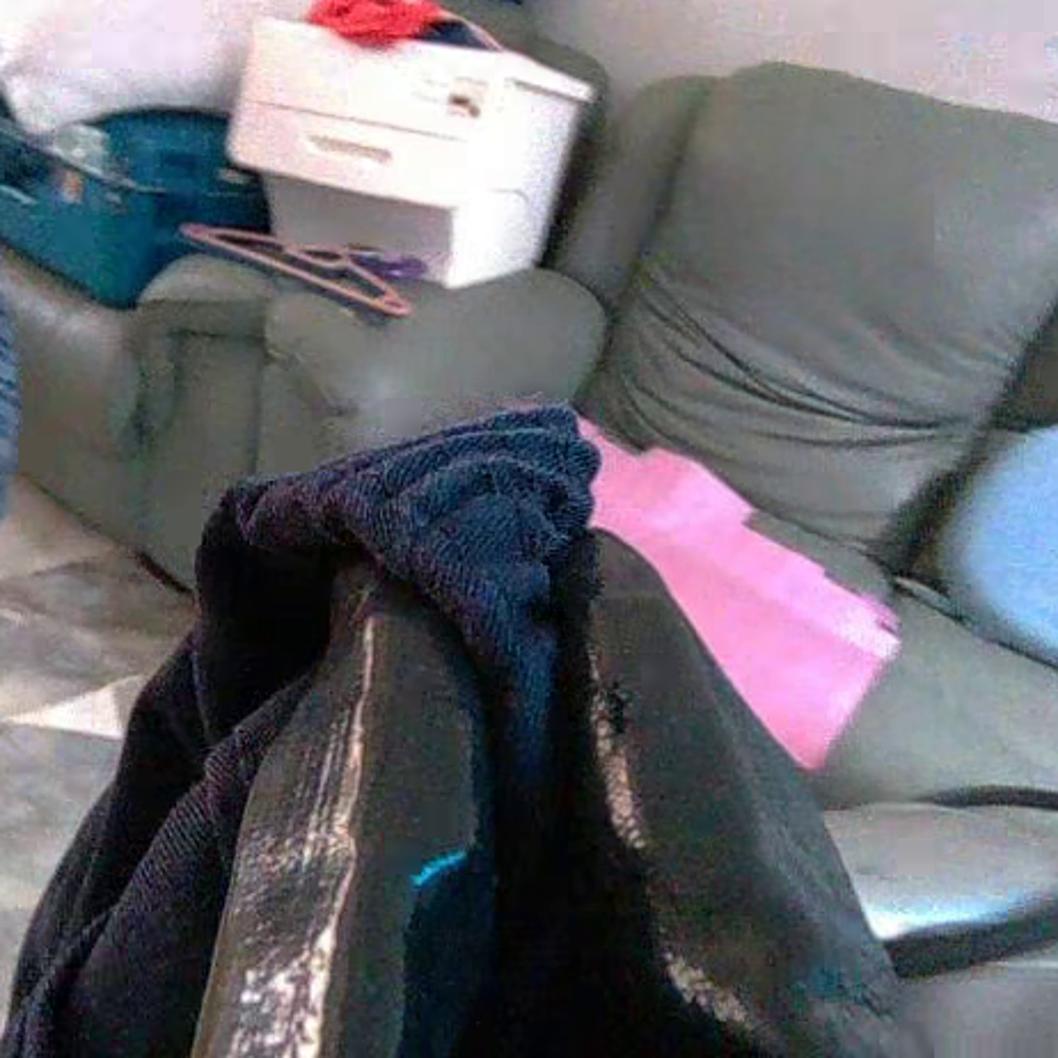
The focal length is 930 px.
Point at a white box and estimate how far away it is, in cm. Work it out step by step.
Position in the image: (411, 106)
Opposite edges: (371, 249), (429, 41)
Apparent size = sqrt((429 - 371)^2 + (249 - 41)^2) = 216 px
Physical size: about 25.7 cm
Depth = focal length * physical size / apparent size = 930 * 25.7 / 216 = 110.7 cm
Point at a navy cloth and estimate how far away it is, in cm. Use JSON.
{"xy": [422, 509], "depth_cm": 7.4}
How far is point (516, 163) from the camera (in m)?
1.20
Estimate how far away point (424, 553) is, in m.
0.07
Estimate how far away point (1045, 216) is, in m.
1.00
